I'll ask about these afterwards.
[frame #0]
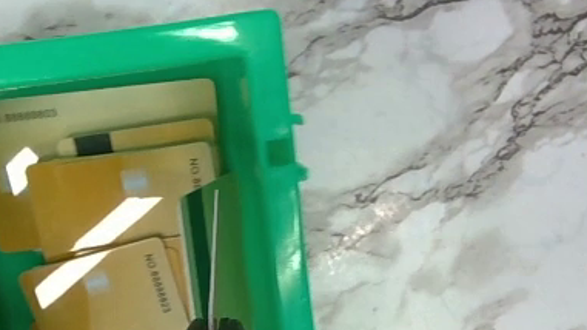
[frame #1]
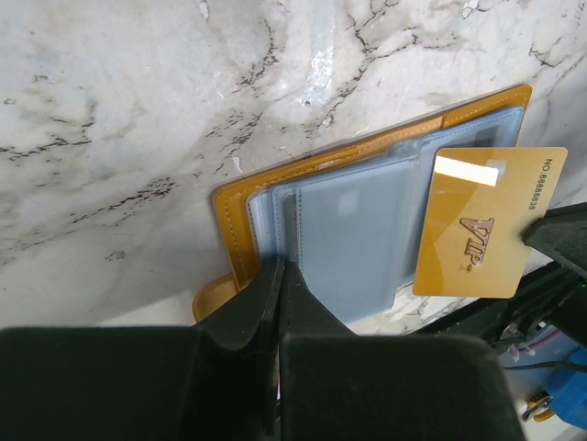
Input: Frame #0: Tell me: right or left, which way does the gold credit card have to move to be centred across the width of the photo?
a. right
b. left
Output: a.
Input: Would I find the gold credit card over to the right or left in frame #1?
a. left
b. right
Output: b.
